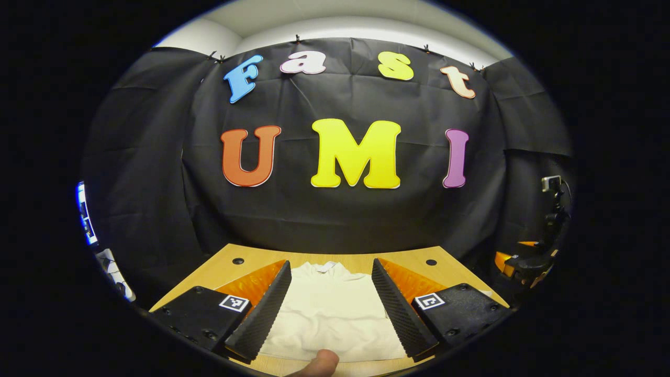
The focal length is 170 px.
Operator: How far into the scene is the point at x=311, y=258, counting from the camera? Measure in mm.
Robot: Around 638 mm
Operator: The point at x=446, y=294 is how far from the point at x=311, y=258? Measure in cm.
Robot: Around 64.4 cm
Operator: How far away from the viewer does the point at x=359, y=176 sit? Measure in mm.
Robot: Around 591 mm
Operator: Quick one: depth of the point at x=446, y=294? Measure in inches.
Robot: Around 2.4 in
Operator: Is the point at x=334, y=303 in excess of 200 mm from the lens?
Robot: Yes
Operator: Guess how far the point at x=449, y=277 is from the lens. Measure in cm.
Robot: Around 42.9 cm
